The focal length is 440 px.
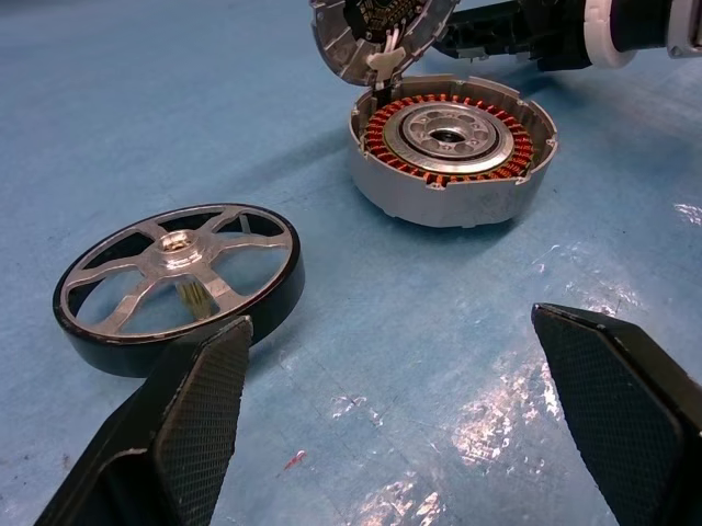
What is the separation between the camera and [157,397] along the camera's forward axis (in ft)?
0.23

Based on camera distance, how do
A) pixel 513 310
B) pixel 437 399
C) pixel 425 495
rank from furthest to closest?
pixel 513 310 → pixel 437 399 → pixel 425 495

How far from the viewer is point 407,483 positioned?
0.13 meters

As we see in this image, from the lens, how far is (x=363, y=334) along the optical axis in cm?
16.5

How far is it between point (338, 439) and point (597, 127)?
24.5 centimetres

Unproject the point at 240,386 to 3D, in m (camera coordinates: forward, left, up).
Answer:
(0.099, 0.026, -0.028)

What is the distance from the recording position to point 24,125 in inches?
9.73

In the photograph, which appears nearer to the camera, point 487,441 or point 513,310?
point 487,441

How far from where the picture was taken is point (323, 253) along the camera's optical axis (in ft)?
0.63

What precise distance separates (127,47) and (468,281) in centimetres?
30.3

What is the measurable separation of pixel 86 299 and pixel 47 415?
4.4 cm

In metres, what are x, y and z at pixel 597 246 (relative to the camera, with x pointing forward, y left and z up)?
(0.199, -0.114, 0.009)

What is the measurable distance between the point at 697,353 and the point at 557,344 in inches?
4.53

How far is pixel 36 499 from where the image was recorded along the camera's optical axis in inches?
4.85

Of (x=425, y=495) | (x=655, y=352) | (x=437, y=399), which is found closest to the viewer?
(x=655, y=352)

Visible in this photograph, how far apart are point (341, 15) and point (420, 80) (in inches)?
2.46

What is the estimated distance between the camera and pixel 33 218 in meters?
0.20

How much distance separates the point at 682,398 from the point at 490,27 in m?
0.27

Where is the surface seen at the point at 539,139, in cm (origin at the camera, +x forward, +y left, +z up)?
(20.6, -9.0, 6.1)

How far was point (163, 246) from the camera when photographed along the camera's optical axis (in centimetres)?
15.3

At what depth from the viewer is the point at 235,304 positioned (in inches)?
5.18

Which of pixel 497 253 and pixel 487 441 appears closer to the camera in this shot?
pixel 487 441

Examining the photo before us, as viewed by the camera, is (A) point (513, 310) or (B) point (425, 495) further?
(A) point (513, 310)
